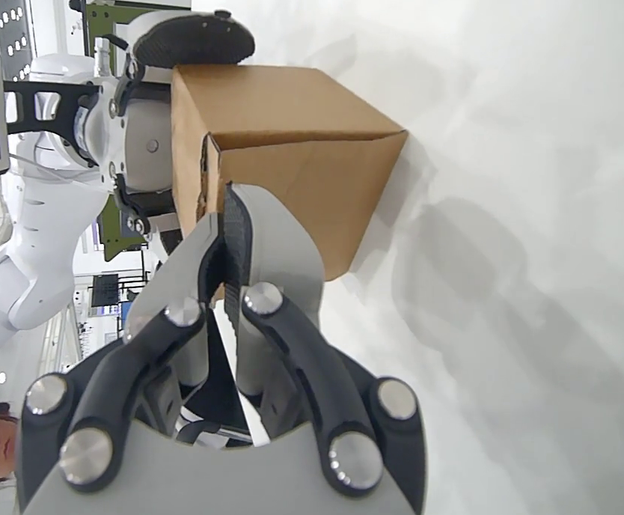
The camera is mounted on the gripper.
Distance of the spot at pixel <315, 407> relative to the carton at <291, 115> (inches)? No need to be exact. Just about 4 in.
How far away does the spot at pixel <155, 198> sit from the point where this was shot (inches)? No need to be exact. 8 in or so.
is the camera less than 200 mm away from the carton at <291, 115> yes
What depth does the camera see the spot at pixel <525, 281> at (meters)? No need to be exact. Its depth is about 0.11 m.
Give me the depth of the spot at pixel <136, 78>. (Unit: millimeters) 149 mm or so.
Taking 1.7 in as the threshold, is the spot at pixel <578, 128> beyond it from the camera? yes
